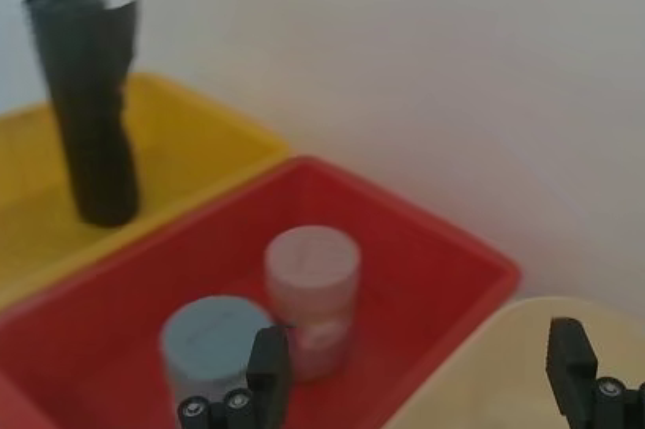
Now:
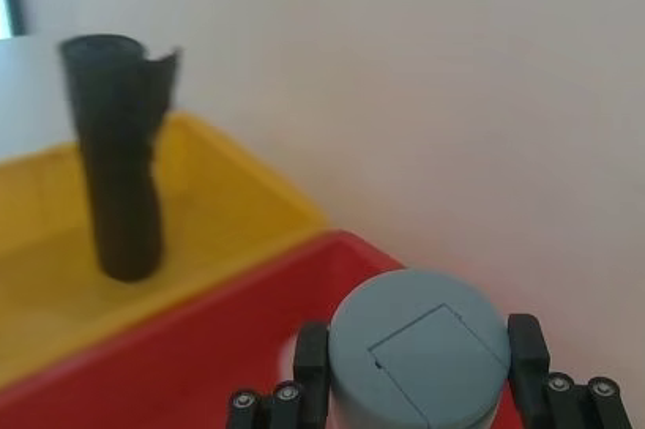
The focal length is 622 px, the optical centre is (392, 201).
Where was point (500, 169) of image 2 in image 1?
[374, 84]
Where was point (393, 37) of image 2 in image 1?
out of view
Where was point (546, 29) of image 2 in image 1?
out of view
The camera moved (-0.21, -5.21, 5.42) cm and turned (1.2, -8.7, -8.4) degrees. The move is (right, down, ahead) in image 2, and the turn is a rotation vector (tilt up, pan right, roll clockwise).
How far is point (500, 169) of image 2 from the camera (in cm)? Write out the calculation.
Match in image 1: (374, 84)
Lens distortion: small
Corrected for the turn = (374, 84) rotated by (-1.2, 8.7, 8.4) degrees = (485, 102)
Parallax in y = 102 − 169 = -67 px
Pixels from centre = 102 − 201 = -99 px
Depth = (focal length × move down − pixels from centre × move ahead) ÷ parallax = (622 × (-5.21) − (-99) × 5.42) ÷ (-67) = (-3240.62 − (-536.58)) ÷ (-67) = -2704.04 ÷ (-67) = 40.4 cm
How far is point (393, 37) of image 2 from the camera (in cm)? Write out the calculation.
Match in image 1: out of view, so can't triangulate
Estimated depth ≈ 44.4 cm
